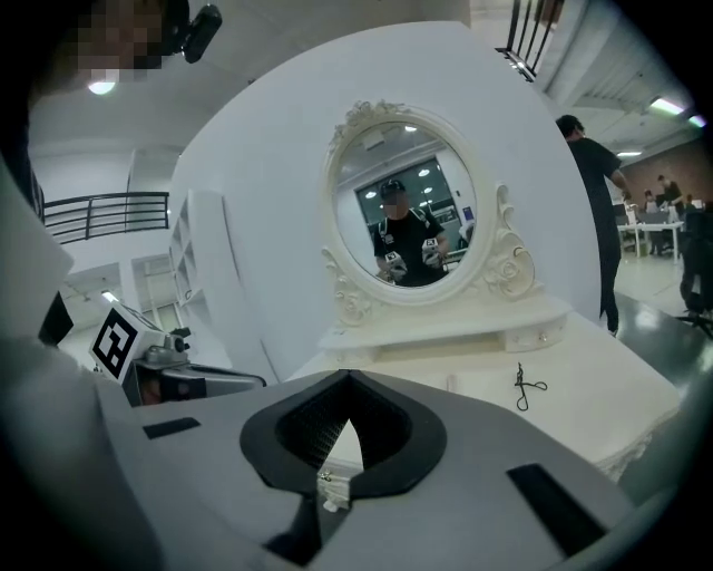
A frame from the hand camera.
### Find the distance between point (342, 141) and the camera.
19.0 in.

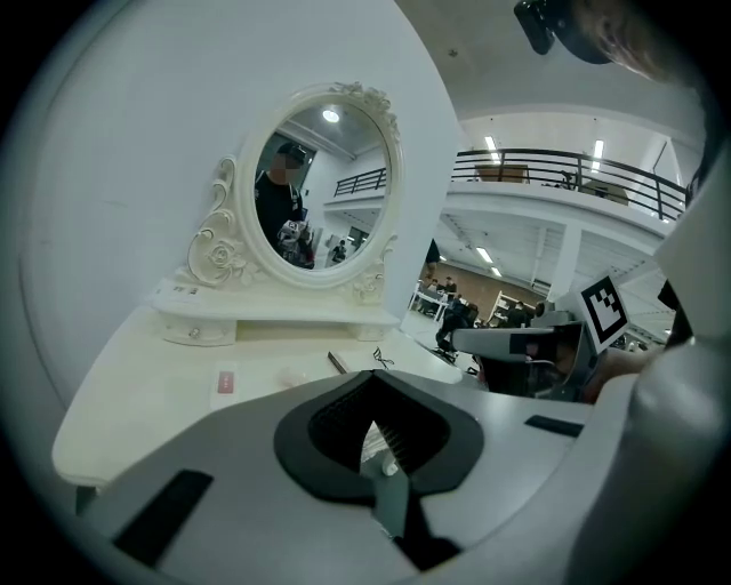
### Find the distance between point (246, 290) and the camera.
16.7 in.

